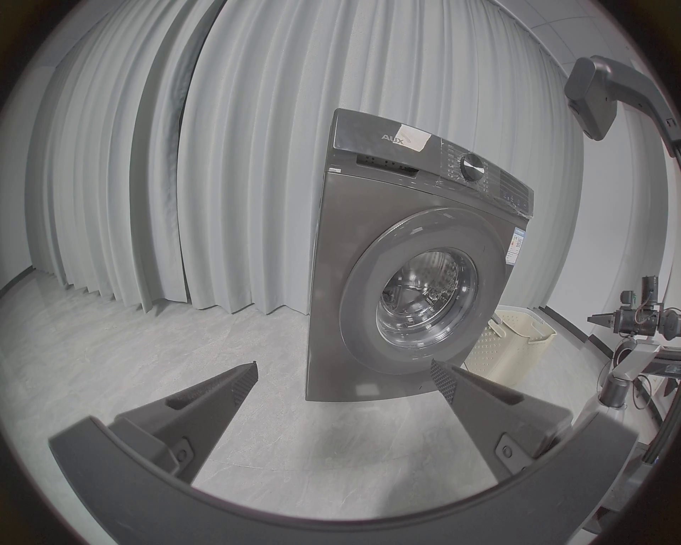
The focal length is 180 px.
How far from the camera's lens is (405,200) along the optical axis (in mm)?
333

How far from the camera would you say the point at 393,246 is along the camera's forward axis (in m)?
0.340

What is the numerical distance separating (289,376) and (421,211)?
73.5cm

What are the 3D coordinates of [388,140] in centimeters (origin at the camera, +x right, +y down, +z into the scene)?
(9.0, -23.6, 28.2)

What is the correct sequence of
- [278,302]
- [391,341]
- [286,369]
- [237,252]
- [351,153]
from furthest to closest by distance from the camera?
[278,302], [237,252], [286,369], [391,341], [351,153]

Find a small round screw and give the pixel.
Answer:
(505, 450)

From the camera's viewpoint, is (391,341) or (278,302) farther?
(278,302)

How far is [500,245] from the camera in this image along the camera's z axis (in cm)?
39.2

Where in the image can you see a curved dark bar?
(341, 534)

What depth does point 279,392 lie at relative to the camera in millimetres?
598

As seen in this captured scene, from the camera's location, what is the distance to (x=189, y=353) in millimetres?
645

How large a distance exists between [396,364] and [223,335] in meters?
0.801

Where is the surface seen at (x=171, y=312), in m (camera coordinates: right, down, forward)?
(-0.976, 0.237, 0.831)

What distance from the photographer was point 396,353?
483mm

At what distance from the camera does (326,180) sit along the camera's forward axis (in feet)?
1.016

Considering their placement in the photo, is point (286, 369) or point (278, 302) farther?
point (278, 302)

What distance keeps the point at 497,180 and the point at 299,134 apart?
77.8 centimetres

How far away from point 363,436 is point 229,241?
38.74 inches

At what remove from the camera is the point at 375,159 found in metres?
0.290
